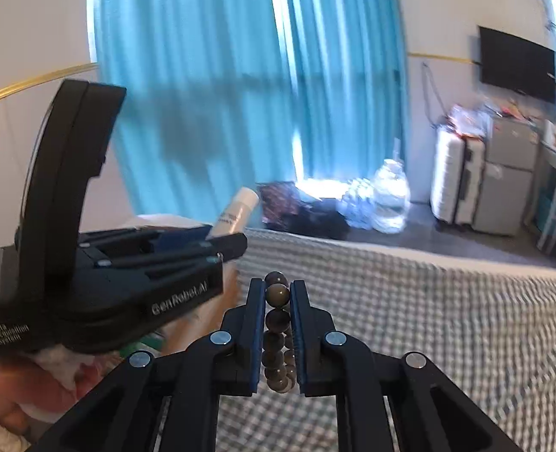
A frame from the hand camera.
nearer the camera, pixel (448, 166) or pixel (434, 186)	Pixel (448, 166)
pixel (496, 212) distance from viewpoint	130 centimetres
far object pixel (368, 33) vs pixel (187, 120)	Pixel (368, 33)
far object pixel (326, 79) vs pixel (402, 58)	Pixel (326, 79)
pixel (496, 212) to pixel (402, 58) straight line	125 centimetres
